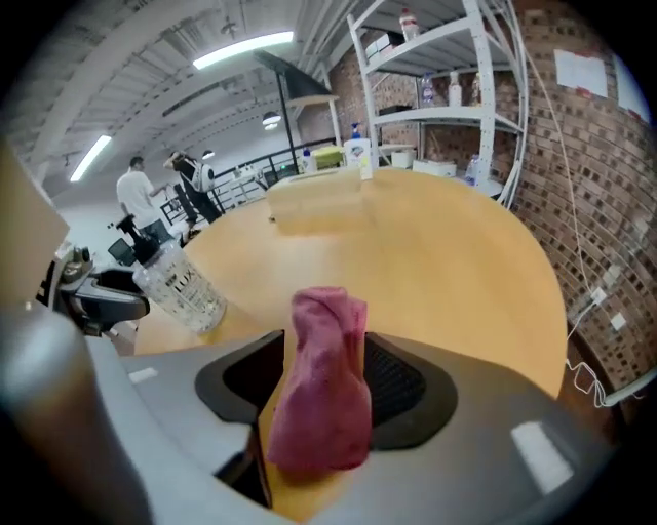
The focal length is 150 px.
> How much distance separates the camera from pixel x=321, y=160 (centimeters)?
196.0 cm
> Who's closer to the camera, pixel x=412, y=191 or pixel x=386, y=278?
pixel x=386, y=278
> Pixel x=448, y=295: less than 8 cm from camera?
no
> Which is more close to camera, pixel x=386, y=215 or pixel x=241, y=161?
pixel x=386, y=215
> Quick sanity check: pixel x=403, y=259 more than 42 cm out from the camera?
no
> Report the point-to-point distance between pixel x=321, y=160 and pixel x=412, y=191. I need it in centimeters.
201.6 cm
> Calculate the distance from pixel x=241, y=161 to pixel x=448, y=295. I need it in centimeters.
512.0 cm
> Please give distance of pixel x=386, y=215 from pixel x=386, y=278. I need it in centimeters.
15.4 cm
